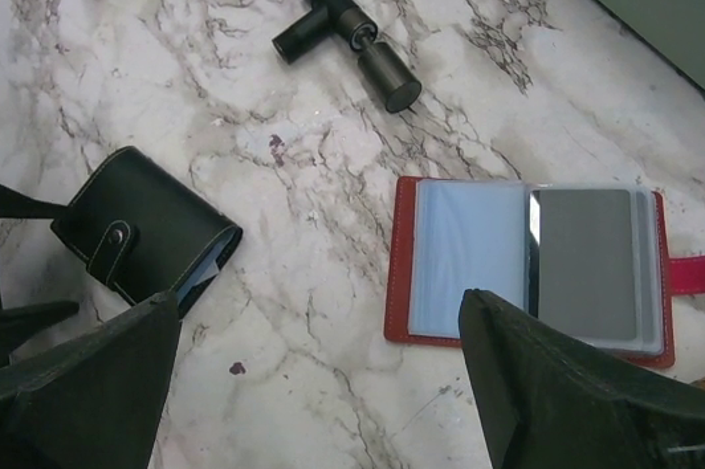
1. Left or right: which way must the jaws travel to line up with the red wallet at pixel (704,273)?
right
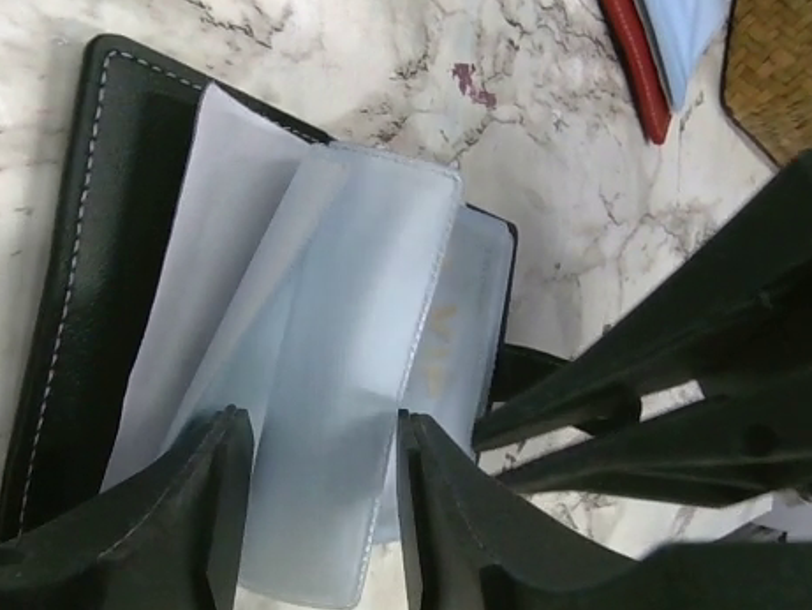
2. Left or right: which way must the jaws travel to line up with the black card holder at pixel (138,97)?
left
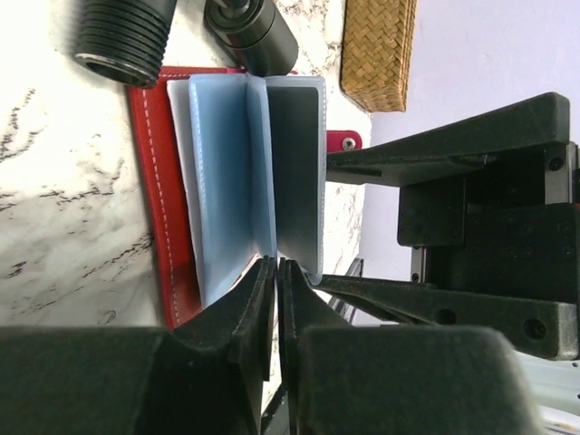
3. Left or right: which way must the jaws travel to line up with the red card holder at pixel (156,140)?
left
